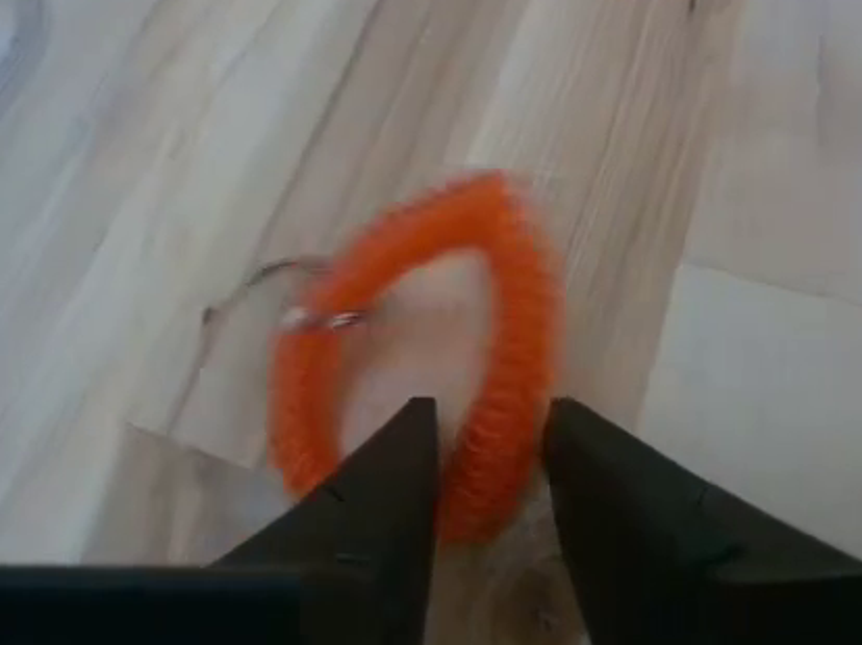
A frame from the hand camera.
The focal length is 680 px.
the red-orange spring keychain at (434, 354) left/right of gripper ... Left.
